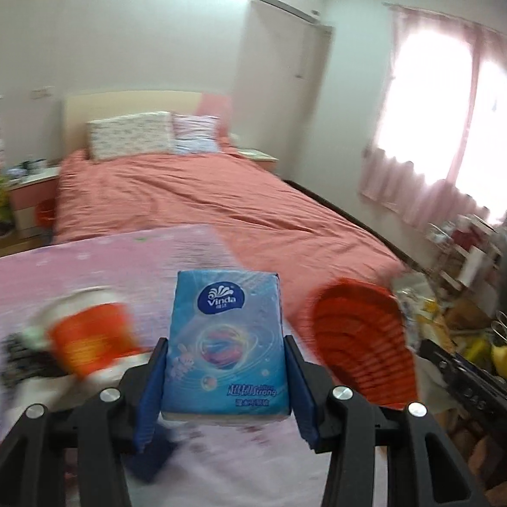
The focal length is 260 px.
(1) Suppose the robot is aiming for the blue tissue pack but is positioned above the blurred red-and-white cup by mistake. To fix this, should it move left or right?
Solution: right
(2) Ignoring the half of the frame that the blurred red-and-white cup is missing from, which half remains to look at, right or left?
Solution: left
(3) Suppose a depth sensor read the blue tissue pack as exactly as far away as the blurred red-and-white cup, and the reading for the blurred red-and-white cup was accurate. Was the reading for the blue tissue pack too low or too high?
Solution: too high
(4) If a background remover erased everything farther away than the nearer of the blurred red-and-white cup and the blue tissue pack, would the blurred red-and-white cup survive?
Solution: no
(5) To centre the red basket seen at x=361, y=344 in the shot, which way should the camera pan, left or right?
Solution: right
